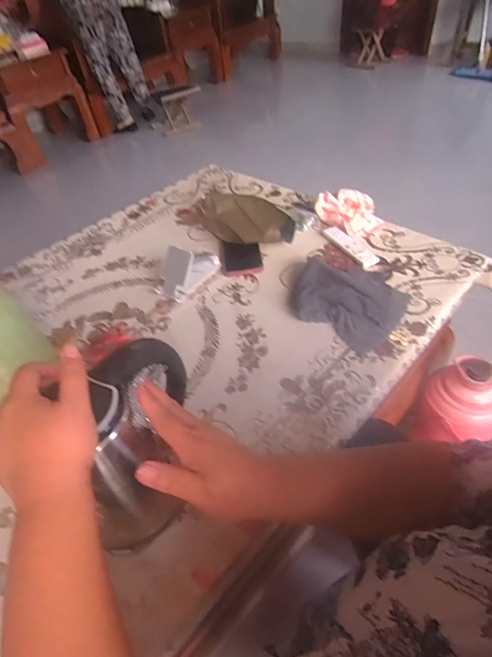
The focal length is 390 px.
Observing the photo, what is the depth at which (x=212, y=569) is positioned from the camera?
1.381ft

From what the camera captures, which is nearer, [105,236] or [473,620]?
[473,620]

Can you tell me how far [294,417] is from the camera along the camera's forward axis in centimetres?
54.0

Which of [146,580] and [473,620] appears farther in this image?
[146,580]

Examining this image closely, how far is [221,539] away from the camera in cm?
43.6

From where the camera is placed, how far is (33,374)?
0.35 m

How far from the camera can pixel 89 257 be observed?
2.863ft

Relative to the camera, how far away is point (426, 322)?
25.21 inches

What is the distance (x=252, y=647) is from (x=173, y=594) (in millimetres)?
410

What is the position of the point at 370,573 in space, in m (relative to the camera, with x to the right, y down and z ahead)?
(0.099, 0.194, 0.306)

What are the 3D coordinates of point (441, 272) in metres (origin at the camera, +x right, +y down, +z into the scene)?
(0.366, -0.105, 0.725)

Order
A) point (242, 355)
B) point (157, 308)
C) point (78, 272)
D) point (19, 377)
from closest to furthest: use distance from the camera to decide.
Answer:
point (19, 377) → point (242, 355) → point (157, 308) → point (78, 272)

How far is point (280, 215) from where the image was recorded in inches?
30.53

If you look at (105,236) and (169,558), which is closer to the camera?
(169,558)

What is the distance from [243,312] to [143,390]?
340mm

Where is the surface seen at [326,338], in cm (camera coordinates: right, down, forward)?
(13.3, 1.6, 63.6)

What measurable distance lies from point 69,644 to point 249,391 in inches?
14.63

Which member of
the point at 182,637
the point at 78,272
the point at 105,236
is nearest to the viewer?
the point at 182,637

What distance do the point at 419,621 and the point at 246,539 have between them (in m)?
0.23

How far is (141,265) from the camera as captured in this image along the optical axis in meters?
0.83

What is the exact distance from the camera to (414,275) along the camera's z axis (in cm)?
73.0

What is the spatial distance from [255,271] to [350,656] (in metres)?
0.61

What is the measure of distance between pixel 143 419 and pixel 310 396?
269mm
